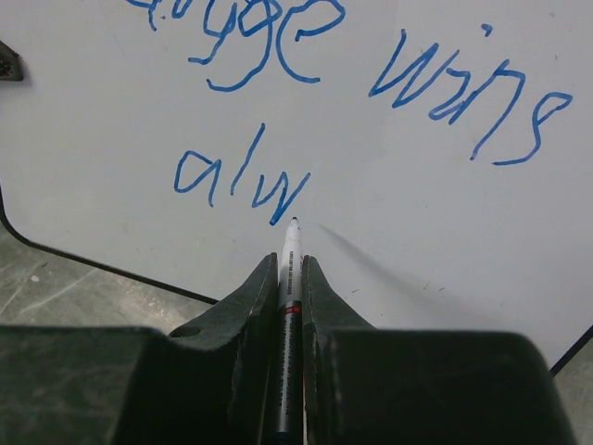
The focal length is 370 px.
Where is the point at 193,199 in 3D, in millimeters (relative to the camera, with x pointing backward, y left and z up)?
(-235, 71, 14)

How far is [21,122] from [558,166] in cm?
31.6

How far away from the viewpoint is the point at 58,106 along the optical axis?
0.709 feet

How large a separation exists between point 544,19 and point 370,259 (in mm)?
153

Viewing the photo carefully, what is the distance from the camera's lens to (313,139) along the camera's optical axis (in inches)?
8.07

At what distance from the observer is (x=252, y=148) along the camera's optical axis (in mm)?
213

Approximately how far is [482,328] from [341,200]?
136 mm

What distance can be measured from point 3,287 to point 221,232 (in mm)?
256

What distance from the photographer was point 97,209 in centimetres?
24.8

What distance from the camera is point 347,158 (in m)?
0.21

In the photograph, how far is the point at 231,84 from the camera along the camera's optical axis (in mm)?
197

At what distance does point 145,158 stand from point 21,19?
0.306 ft

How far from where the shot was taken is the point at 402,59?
0.18 m

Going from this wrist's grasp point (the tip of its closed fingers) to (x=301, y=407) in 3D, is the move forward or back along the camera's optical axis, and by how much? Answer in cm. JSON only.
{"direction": "back", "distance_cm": 6.1}

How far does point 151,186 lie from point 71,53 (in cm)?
8.5

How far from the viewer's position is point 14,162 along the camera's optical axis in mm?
238

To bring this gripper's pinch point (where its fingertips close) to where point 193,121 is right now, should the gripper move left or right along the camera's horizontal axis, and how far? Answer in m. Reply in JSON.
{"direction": "left", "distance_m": 0.059}

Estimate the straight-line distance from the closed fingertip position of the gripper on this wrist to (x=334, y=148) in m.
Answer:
0.09

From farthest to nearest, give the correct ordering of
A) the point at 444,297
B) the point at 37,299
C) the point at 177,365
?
the point at 37,299 > the point at 444,297 > the point at 177,365

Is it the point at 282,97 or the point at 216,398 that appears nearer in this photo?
the point at 216,398

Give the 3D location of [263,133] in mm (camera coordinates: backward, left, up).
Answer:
(-208, 23, 50)

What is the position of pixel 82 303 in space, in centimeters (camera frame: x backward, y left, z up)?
(-32.9, 20.2, -7.5)

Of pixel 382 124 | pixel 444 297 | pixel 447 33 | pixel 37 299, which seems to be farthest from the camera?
pixel 37 299

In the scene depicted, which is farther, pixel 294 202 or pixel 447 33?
pixel 294 202

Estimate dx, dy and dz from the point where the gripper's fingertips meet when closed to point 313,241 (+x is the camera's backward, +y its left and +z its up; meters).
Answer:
(-0.087, -0.012, 0.005)

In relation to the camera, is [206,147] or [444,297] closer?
[206,147]

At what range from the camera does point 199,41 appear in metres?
0.19
